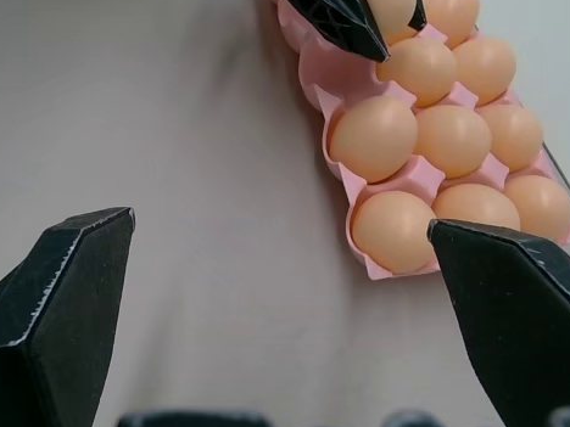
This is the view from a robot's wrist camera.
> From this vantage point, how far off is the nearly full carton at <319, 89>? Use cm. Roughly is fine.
approx. 25cm
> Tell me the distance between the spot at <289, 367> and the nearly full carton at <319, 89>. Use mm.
approx. 136mm
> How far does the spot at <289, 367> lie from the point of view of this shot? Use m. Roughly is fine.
approx. 0.21m
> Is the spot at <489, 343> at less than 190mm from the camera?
yes
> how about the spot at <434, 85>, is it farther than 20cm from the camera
yes
